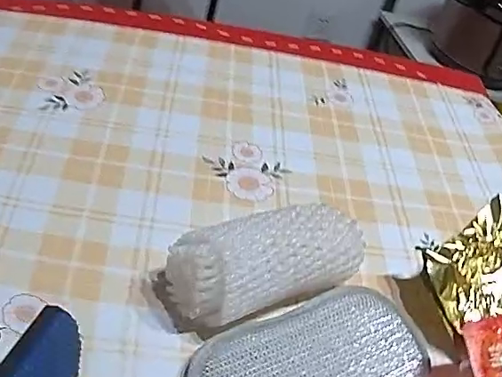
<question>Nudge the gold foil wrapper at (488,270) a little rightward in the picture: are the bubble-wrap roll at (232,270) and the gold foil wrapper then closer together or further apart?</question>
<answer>further apart</answer>
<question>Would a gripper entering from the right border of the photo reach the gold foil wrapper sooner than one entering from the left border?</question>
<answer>yes</answer>
